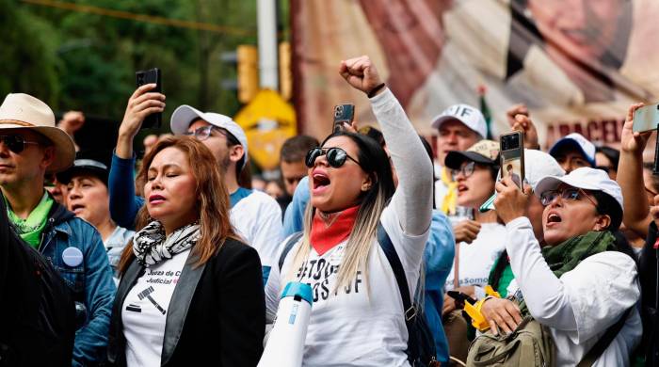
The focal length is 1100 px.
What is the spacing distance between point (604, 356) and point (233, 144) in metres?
2.81

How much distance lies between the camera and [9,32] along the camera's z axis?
2616 cm

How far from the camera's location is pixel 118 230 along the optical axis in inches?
262

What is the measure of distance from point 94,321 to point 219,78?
37.4m

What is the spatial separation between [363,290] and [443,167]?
319 centimetres

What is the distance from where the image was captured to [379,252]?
4566mm

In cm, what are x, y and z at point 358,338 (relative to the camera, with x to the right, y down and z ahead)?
(12, 62, 442)

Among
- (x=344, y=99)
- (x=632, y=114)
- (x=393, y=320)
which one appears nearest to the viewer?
(x=393, y=320)

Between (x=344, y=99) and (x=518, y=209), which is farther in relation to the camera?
(x=344, y=99)

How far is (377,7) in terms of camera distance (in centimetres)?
1220

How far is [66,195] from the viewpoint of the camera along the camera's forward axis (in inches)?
279

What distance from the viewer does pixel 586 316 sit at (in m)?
4.42

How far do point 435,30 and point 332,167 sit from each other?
7.09 meters

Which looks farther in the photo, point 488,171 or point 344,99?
point 344,99

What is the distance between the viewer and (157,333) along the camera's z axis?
15.0 feet

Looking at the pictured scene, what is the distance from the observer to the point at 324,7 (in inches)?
502

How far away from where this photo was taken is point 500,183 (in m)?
4.62

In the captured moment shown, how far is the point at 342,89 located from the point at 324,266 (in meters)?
8.05

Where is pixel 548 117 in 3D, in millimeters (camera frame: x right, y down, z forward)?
(2082, -631, 10461)

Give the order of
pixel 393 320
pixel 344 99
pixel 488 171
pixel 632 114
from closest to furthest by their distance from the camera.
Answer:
pixel 393 320
pixel 632 114
pixel 488 171
pixel 344 99

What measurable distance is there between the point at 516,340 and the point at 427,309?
83cm

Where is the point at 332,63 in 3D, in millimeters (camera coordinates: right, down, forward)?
(38, -1377, 12617)

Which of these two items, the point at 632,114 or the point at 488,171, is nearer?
the point at 632,114
